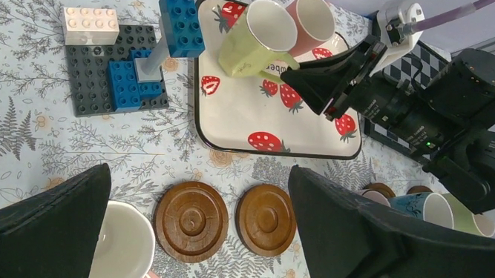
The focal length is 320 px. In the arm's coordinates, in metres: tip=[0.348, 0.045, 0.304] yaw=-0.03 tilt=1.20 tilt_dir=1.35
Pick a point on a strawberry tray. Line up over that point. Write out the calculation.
Strawberry tray: pixel (256, 119)
Going straight down, the gripper lands at: (122, 200)
Error right in the picture: about 0.235 m
Error up in the picture: about 0.148 m
Picture right, in the arm's axes = (cos(yaw), sin(yaw)) = (cos(-0.03), sin(-0.03)) = (1.000, -0.030)
Picture up, in the arm's axes = (-sin(yaw), cos(yaw)) = (0.030, 1.000)
Move = error right * picture right + error up * picture up = 0.235 * (1.000, -0.030) + 0.148 * (0.030, 1.000) = (0.239, 0.141) m
Target = tip + move = (0.348, 0.045) + (0.239, 0.141) = (0.587, 0.186) m
Length of the move = sqrt(0.239^2 + 0.141^2) = 0.277 m
Lined up before the move (within 0.02 m)? 0.277 >= 0.02, so no
